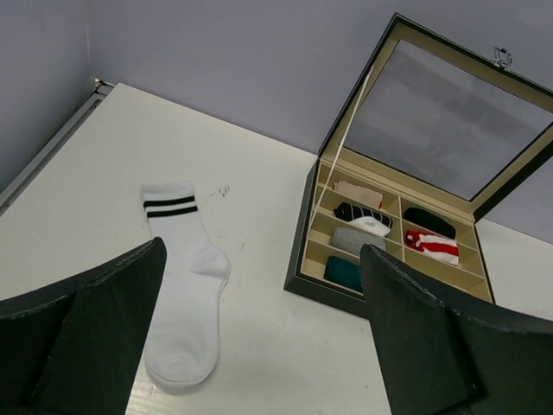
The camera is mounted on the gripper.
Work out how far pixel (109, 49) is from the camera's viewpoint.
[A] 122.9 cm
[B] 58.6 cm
B
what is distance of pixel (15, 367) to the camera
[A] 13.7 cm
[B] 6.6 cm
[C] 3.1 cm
B
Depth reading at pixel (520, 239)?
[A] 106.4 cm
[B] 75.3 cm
B
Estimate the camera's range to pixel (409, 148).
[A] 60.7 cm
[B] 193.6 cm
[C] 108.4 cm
A
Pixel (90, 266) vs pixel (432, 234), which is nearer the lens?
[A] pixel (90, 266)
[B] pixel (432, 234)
A
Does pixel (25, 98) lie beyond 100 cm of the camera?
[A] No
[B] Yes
A
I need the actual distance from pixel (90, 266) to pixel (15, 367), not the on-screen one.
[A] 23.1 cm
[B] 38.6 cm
B
